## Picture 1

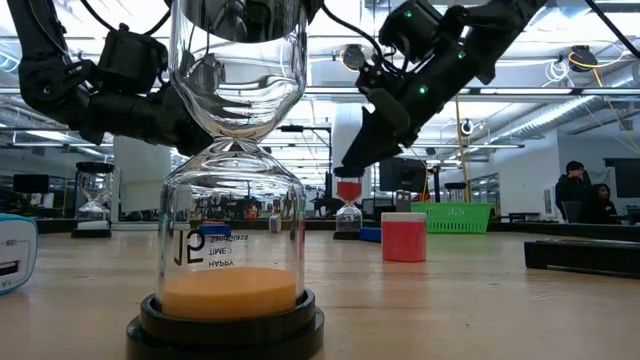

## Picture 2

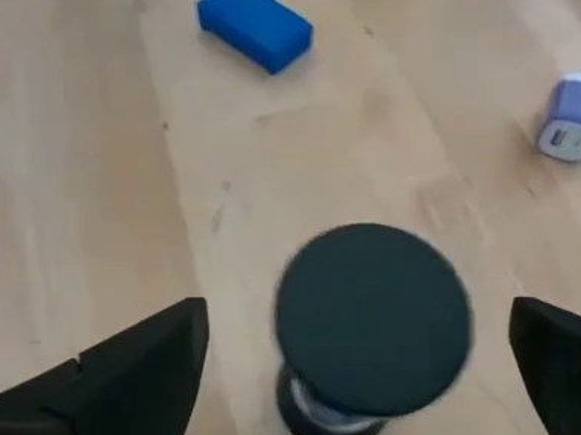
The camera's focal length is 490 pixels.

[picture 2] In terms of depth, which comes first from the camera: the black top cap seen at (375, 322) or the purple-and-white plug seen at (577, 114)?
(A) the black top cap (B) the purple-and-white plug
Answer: A
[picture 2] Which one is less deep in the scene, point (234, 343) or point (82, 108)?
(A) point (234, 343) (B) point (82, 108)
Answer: A
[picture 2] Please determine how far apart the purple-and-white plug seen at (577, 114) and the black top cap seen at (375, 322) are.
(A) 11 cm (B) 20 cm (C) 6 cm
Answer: B
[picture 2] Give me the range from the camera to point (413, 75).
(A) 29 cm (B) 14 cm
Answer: A
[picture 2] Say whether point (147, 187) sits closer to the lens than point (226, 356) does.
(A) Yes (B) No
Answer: B
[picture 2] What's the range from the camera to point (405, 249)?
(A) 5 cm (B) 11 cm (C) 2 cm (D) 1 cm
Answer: B
